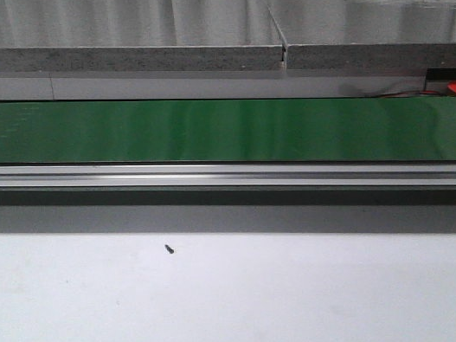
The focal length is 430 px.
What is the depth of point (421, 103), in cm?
46.8
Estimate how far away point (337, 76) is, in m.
0.670
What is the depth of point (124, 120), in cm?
44.6
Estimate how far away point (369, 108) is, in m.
0.460
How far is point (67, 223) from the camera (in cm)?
39.9
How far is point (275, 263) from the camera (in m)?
0.344
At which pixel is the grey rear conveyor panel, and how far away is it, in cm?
(108, 86), 68.9 cm
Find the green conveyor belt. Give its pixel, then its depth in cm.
(373, 128), 41.4 cm
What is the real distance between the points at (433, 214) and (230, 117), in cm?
21.6
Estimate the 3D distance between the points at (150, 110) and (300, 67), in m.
0.288
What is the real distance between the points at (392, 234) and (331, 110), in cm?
14.6
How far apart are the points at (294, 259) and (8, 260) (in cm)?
23.6
